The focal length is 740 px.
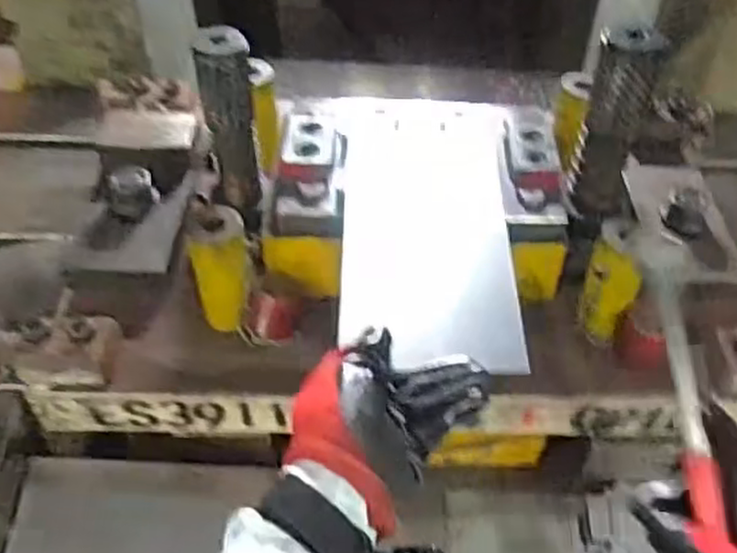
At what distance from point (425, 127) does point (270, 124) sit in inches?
5.95

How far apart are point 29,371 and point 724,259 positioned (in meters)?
0.560

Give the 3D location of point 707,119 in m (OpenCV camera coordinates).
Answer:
(0.370, -0.171, 0.776)

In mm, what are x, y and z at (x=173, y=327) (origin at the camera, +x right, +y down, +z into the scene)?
(-150, 41, 591)

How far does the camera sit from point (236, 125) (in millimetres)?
580

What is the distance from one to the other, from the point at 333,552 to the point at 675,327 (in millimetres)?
218

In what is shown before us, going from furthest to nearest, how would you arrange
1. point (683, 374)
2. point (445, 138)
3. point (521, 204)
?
point (445, 138)
point (521, 204)
point (683, 374)

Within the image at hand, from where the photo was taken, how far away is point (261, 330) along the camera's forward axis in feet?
1.851

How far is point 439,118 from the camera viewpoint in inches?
25.58

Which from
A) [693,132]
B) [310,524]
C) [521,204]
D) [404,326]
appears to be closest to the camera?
[310,524]

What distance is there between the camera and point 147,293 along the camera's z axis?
63.1 centimetres

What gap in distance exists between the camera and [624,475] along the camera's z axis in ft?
1.911

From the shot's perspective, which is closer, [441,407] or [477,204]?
[441,407]

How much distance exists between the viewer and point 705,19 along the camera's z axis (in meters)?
0.966

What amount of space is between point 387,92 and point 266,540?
4.191ft

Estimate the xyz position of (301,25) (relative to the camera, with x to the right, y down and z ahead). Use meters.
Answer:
(-0.211, -0.816, 2.447)

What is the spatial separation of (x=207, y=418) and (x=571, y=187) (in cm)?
35.6

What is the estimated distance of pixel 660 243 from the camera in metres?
0.424

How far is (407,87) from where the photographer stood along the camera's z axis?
4.935ft

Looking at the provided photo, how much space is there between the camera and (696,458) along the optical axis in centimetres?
36.4

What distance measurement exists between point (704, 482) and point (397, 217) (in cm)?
29.2

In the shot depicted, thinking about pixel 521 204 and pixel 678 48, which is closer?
pixel 521 204

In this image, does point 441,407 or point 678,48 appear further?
point 678,48
